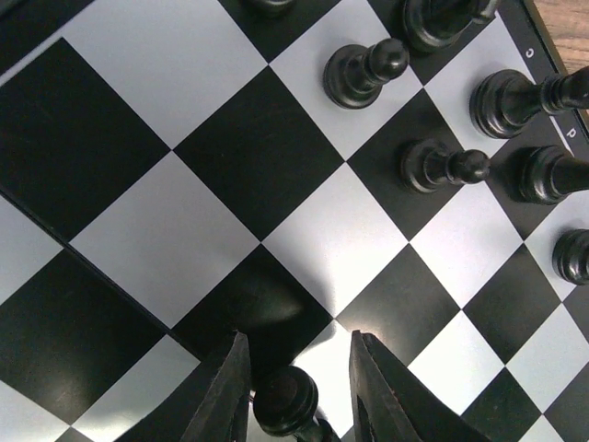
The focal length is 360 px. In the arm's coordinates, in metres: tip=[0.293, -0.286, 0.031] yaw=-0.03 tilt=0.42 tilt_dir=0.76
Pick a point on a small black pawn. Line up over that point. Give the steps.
Small black pawn: at (356, 73)
Where the gripper would land: (292, 343)
Offset right in the picture ≈ 0.013 m
Offset up in the picture ≈ 0.070 m
Picture right, in the arm's axes = (cos(yaw), sin(yaw)) = (cos(-0.03), sin(-0.03)) = (1.000, -0.030)
Picture up, in the arm's axes = (-sin(yaw), cos(yaw)) = (0.030, 1.000)
Move = offset right × picture right + offset up × picture up = 0.013 × (1.000, -0.030) + 0.070 × (0.030, 1.000) = (0.015, 0.070) m
Target = tip + move = (0.293, -0.286) + (0.015, 0.070) = (0.308, -0.216) m
Distance to move = √(0.015² + 0.070²) = 0.072 m
Lined up before moving (within 0.02 m)? 0.072 ≥ 0.02, so no
